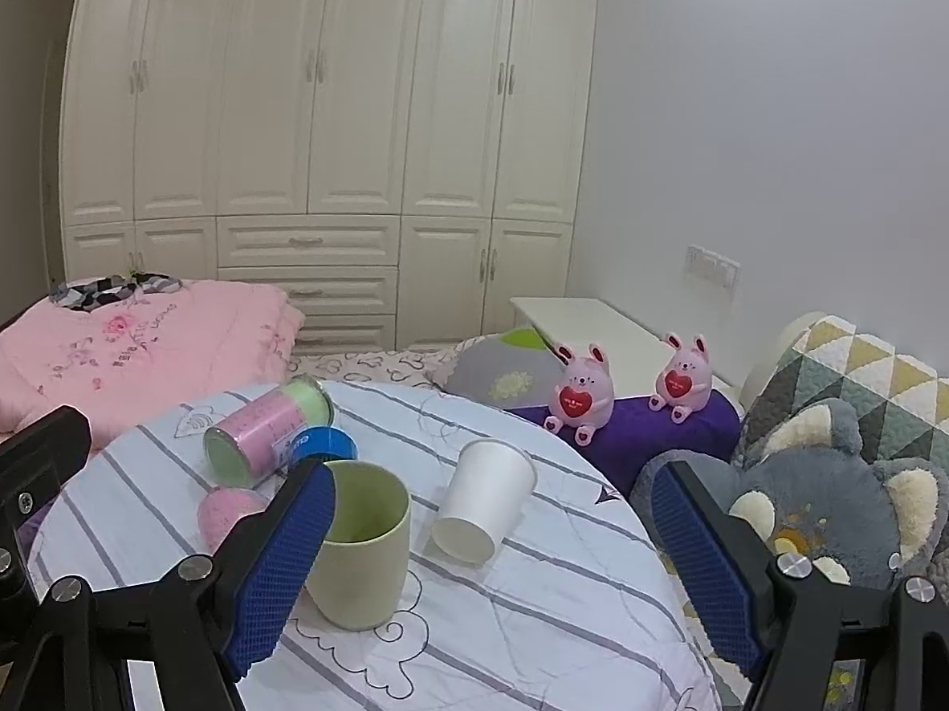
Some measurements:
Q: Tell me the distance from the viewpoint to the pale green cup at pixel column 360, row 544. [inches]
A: Close to 9.7 in.
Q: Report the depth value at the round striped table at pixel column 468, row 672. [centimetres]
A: I'd estimate 26.4 cm.
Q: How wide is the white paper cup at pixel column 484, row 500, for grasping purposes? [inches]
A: The white paper cup at pixel column 484, row 500: about 2.5 in.
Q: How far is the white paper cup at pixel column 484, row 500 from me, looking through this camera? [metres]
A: It's roughly 0.363 m from the lens.
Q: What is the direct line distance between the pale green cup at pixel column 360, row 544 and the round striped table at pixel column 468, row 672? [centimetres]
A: 11.8 cm or so.
